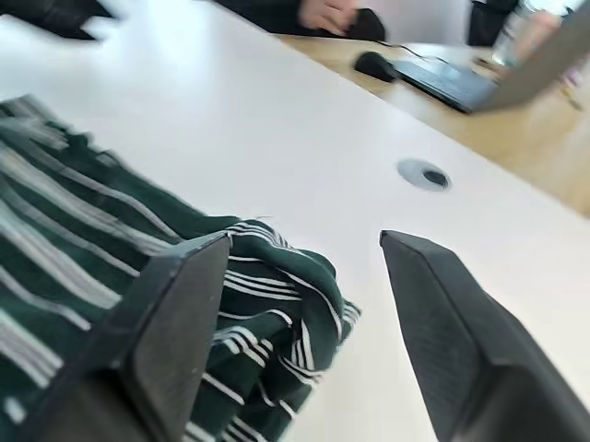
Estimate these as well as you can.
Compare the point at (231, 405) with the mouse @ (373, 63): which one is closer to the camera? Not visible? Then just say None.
The point at (231, 405).
